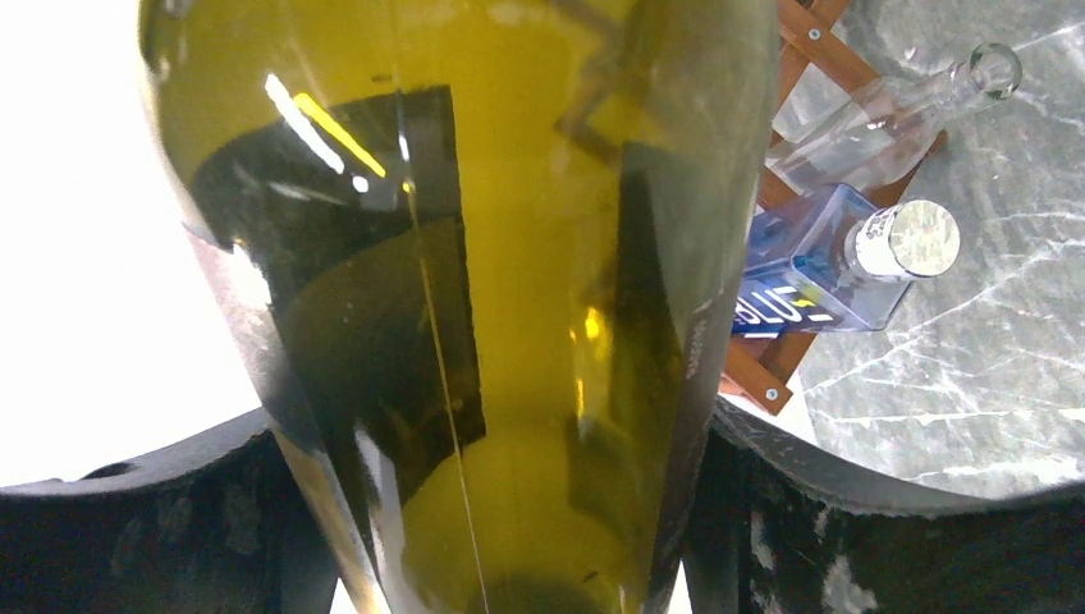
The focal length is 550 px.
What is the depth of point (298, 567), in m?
0.10
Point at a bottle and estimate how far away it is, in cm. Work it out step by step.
Position in the image: (842, 255)
Edge pixels: (839, 184), (848, 329)
Size in pixels = sqrt((848 - 839)^2 + (329 - 184)^2) = 145 px
True size ≈ 7.3 cm
Depth = focal length * true size / size in pixels = 550 * 7.3 / 145 = 27.7 cm
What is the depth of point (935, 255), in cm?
23.3
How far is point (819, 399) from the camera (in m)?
0.57
